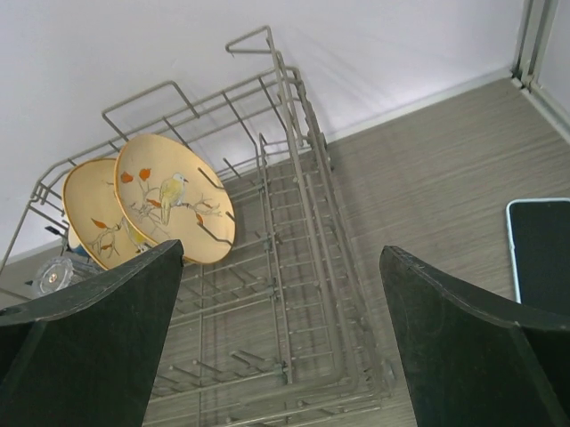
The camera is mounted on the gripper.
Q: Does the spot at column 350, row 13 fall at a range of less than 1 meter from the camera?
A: yes
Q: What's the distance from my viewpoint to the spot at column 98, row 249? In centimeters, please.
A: 44 centimeters
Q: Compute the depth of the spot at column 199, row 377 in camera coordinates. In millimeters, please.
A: 463 millimeters
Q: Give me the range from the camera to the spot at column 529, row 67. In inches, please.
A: 22 inches
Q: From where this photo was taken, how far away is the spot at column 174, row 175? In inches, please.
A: 20 inches
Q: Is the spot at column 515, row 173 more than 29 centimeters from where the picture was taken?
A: yes
